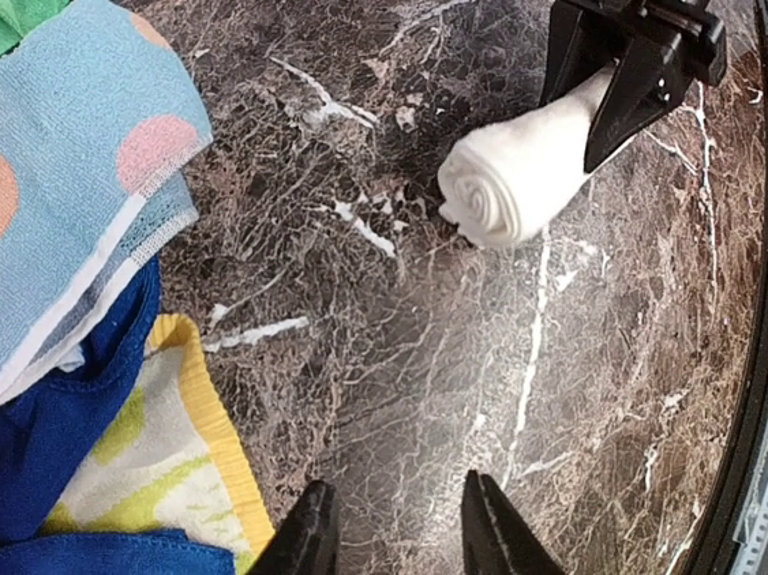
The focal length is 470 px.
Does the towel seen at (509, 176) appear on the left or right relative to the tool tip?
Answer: right
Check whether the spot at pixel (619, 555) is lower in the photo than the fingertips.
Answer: yes
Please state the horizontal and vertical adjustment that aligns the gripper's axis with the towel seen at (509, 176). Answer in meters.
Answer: right: 0.048 and up: 0.036
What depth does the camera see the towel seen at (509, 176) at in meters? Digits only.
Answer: 0.196
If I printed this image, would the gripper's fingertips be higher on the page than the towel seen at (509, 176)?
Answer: no
